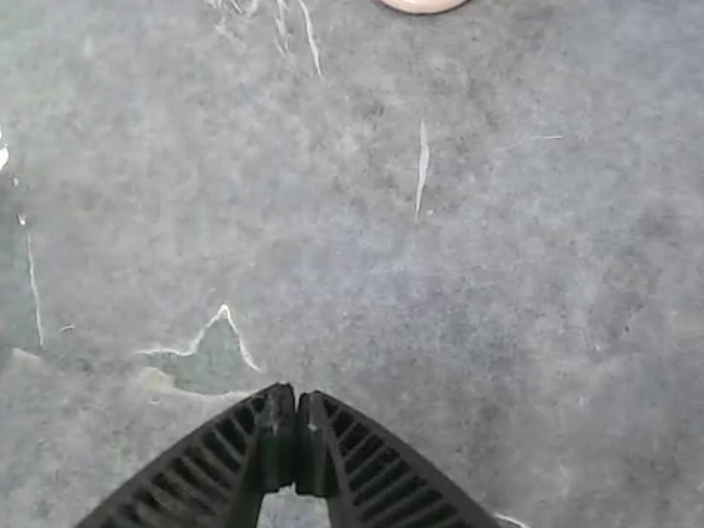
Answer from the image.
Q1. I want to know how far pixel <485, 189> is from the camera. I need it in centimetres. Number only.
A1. 17.2

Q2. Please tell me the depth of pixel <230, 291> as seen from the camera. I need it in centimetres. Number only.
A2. 16.9

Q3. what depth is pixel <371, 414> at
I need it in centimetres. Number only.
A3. 15.3

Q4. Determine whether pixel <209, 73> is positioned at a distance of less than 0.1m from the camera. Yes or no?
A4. No.

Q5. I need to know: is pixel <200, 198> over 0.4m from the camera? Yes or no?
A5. No.

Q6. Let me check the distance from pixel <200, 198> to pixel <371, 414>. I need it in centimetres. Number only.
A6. 7.3

